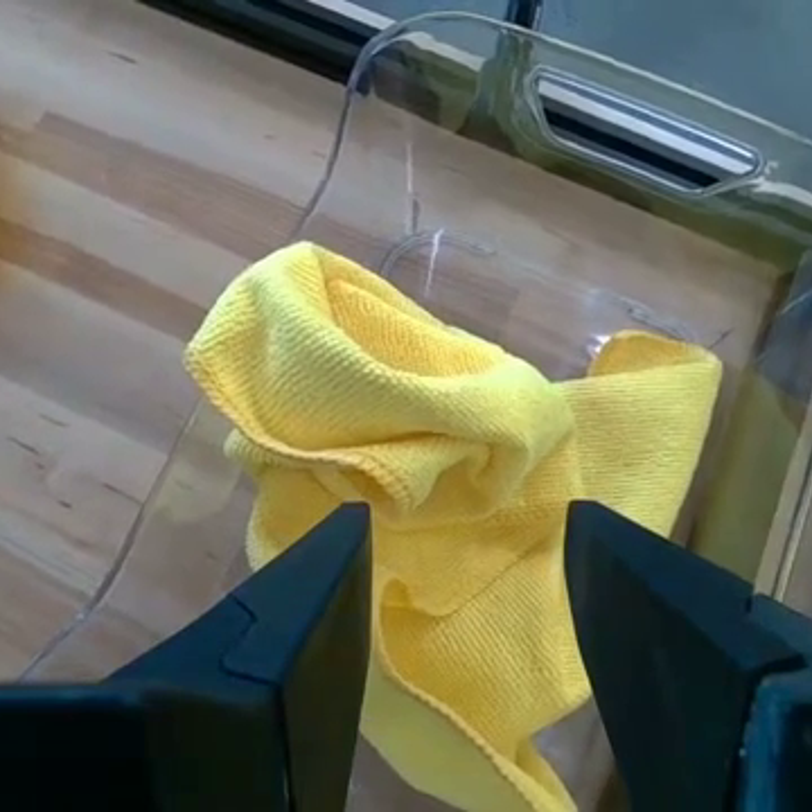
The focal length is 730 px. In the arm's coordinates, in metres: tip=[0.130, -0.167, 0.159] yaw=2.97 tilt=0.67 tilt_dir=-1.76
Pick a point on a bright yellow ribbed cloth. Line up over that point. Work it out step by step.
Bright yellow ribbed cloth: pixel (443, 486)
Spot straight below the gripper: (437, 592)
Offset right in the picture ~ 0.000 m
Offset up in the picture ~ 0.028 m
Picture right, in the arm's axes = (cos(yaw), sin(yaw)) = (cos(2.97), sin(2.97)) = (-0.985, 0.171)
Picture up, in the arm's axes = (-sin(yaw), cos(yaw)) = (-0.171, -0.985)
Move = offset right * picture right + offset up * picture up = 0.000 * (-0.985, 0.171) + 0.028 * (-0.171, -0.985) = (-0.005, -0.028) m
New position = tip + move = (0.130, -0.167) + (-0.005, -0.028) = (0.125, -0.195) m
Length of the move = sqrt((-0.005)**2 + (-0.028)**2) = 0.028 m
Lined up before the move (within 0.02 m)? 0.028 >= 0.02, so no
